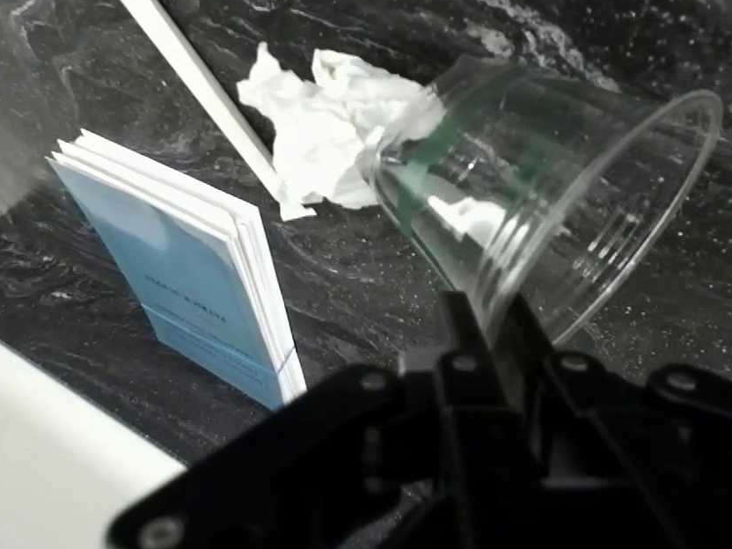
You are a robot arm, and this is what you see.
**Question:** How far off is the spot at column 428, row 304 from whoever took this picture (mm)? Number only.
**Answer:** 339

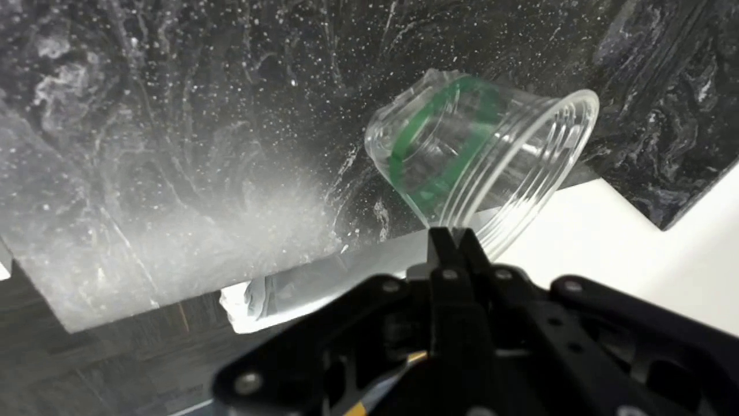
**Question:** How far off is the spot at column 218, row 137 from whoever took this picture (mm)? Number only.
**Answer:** 252

